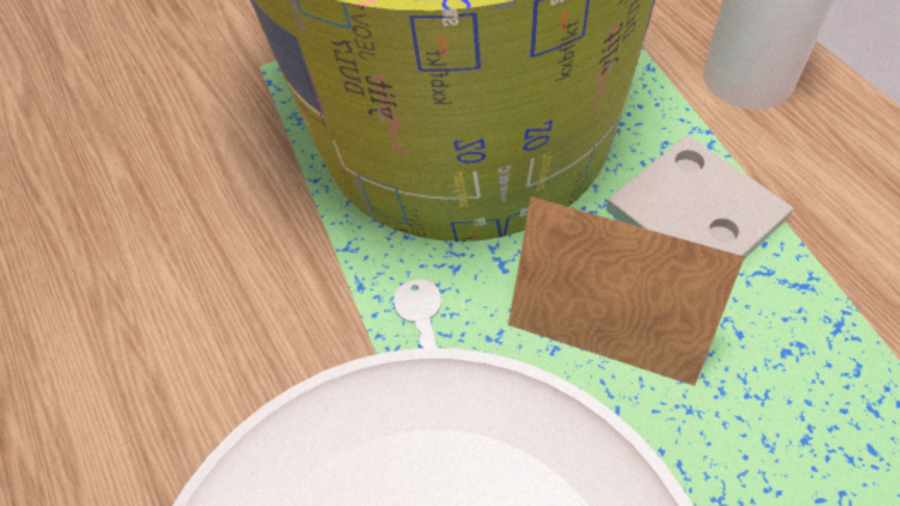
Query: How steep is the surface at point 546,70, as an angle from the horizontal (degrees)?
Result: about 88 deg
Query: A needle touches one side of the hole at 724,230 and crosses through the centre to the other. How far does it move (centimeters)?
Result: about 1.4 cm
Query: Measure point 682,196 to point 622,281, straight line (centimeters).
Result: about 8.1 cm
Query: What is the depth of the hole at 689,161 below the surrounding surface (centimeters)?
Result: about 0.8 cm
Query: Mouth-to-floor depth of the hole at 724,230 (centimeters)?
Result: about 0.7 cm
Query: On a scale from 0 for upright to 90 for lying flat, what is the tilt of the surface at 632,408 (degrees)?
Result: about 90 deg
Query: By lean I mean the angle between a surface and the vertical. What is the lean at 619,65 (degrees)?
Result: about 4 deg
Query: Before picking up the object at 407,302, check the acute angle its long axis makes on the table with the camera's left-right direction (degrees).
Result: about 77 deg
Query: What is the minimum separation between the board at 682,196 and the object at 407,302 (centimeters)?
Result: about 9.7 cm
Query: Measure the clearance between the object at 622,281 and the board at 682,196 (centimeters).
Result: about 2.0 cm
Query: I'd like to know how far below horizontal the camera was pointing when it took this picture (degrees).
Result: about 58 deg
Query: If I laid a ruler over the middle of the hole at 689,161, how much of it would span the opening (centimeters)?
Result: about 1.5 cm
